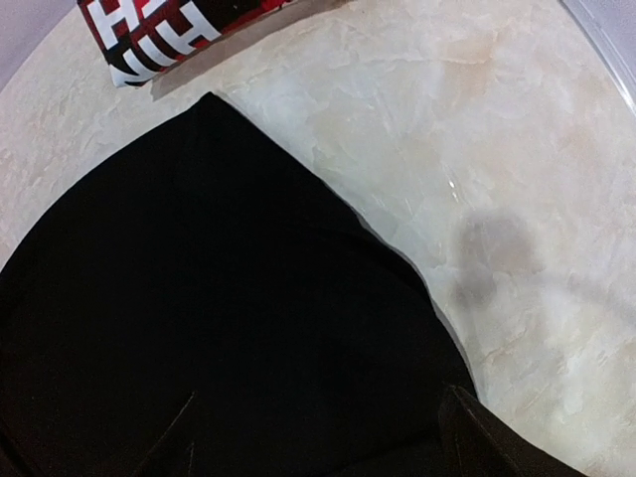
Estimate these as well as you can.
- the surface at (505, 250) further than 0.068 metres from cam
= yes
- Looking at this photo, what's the depth of the surface at (297, 431)? [metres] Digits only.
= 0.171
- How far from the camera would you say the surface at (364, 103) is? [metres] Digits only.
= 0.177
- Distance of the surface at (317, 152) from the lens? [metres] Digits only.
= 0.181
- How far is the surface at (297, 431) to the surface at (505, 250)? [metres] Digits only.
= 0.150
